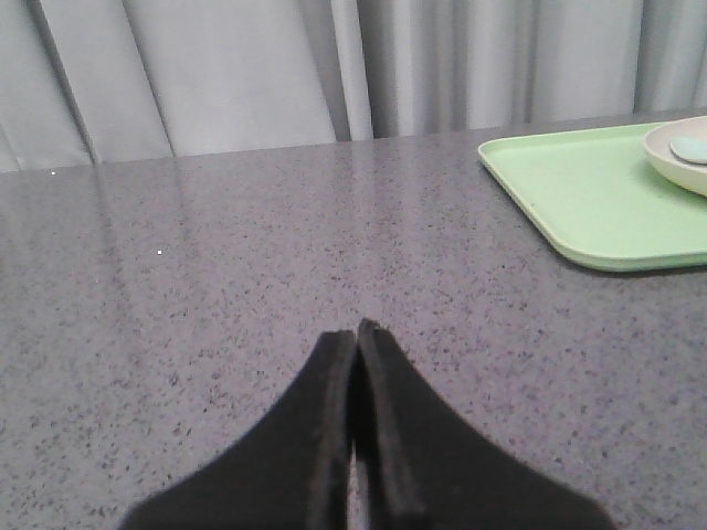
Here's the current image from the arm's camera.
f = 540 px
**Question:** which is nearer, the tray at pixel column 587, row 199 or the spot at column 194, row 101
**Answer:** the tray at pixel column 587, row 199

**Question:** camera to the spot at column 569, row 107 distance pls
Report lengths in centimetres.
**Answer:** 63.9 centimetres

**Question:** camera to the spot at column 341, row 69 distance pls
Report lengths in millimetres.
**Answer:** 593 millimetres

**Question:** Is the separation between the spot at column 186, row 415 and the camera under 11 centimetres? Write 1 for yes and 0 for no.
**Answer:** 0

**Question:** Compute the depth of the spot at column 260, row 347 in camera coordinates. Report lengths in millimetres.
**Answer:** 275 millimetres

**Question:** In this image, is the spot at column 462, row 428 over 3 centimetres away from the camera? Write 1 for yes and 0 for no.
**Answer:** 1

